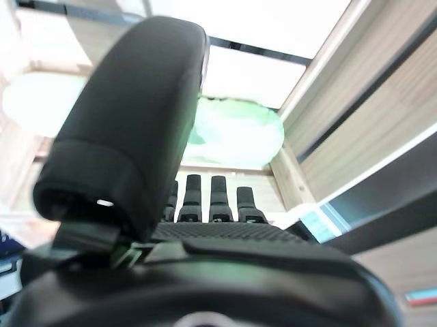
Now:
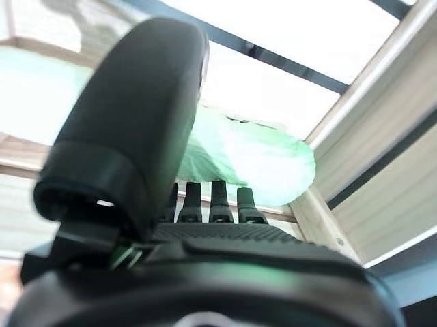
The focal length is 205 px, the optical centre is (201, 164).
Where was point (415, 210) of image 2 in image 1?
[353, 162]
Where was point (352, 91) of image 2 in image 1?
[314, 65]
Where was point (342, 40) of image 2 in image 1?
[298, 24]
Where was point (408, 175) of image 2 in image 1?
[351, 135]
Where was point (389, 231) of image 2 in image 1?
[336, 178]
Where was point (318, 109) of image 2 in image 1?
[287, 81]
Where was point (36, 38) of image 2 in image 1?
[54, 63]
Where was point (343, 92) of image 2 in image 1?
[308, 65]
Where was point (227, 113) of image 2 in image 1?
[208, 94]
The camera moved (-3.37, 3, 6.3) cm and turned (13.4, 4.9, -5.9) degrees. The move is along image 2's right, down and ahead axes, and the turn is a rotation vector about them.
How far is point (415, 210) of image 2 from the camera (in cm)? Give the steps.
Same point in image 1: (353, 162)
Lens distortion: small
With the camera's turn undone = (353, 162) rotated by (-13.4, -4.9, 5.9) degrees = (329, 224)
Disparity in x = 329 − 415 = -86 px
Pixels from centre = 329 − 201 = 128 px
Depth = (focal length × move right − pixels from centre × move ahead) / disparity = (205 × (-3.37) − 128 × 6.3) / (-86) = (-690.85 − 806.4) / (-86) = -1497.25 / (-86) = 17.4 cm
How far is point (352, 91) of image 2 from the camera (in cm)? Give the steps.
Same point in image 1: (314, 65)
Lens distortion: small
With the camera's turn undone = (314, 65) rotated by (-13.4, -4.9, 5.9) degrees = (291, 131)
Disparity in x = 291 − 352 = -61 px
Pixels from centre = 291 − 201 = 90 px
Depth = (focal length × move right − pixels from centre × move ahead) / disparity = (205 × (-3.37) − 90 × 6.3) / (-61) = (-690.85 − 567) / (-61) = -1257.85 / (-61) = 20.6 cm
